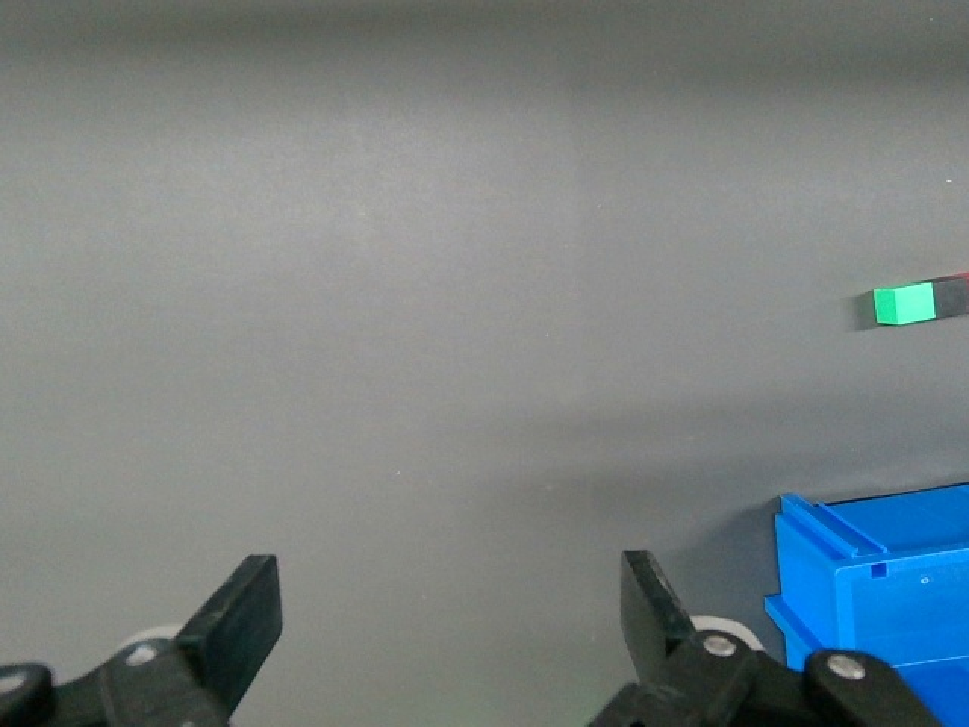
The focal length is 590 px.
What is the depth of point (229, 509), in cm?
61.6
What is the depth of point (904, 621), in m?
0.639
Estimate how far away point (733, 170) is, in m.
0.569
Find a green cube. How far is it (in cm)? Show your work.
Location: (910, 303)
Edges: (901, 286), (906, 322)
Apparent span = √((906 − 901)² + (322 − 286)²) = 36 px
Physical span ≈ 3.5 cm
Distance from the camera = focal length × physical span / apparent span = 590 × 3.5 / 36 = 57.4 cm
